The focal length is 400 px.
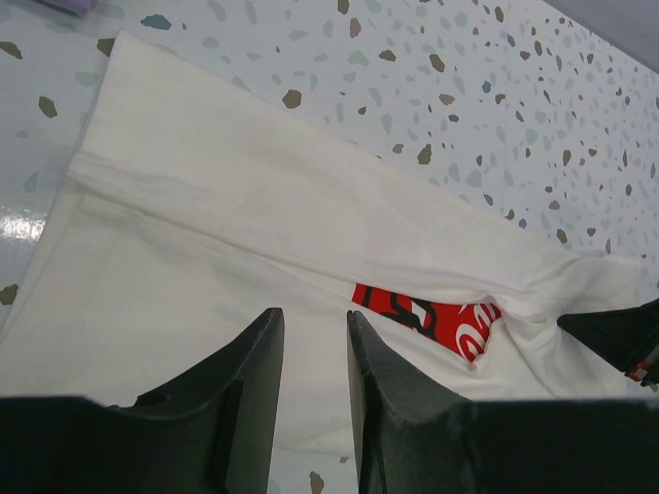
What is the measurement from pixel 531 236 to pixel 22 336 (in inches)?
18.21

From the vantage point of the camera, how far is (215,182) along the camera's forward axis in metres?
0.294

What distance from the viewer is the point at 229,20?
0.310m

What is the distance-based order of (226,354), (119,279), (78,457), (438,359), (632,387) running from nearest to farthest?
(78,457) < (226,354) < (119,279) < (438,359) < (632,387)

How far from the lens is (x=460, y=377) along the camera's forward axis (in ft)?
1.260

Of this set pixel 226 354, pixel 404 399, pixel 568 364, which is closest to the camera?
pixel 404 399

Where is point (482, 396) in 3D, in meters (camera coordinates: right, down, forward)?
(0.144, 0.144, 0.393)

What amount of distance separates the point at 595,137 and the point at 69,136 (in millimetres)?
593

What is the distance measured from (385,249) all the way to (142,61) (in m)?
0.236

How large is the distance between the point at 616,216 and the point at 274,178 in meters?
0.482

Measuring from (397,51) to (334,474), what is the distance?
38.2 centimetres

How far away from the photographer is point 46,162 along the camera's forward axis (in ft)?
0.810

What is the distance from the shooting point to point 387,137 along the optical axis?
0.371 meters

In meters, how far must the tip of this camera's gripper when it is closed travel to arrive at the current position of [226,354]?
0.054

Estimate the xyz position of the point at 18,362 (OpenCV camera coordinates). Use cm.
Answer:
(-18.5, 6.6, 23.1)

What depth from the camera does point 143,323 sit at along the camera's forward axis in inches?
10.38

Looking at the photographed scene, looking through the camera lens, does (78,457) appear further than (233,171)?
No

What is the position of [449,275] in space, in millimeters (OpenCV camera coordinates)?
(109, 24, 387)

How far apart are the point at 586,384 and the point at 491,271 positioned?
0.194 metres

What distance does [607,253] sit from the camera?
20.42 inches

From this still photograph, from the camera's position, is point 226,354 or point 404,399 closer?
point 404,399

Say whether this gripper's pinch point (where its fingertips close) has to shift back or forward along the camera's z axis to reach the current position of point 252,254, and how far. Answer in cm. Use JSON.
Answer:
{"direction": "forward", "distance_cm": 15.4}

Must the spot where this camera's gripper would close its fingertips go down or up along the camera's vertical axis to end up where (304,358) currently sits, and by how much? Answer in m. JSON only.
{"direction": "down", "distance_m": 0.060}

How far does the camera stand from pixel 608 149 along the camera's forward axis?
21.35 inches

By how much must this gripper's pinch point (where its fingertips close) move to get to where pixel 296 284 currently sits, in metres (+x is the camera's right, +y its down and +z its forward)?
(-0.023, 0.002, 0.167)

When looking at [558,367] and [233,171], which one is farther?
[558,367]

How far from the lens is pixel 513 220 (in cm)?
44.1
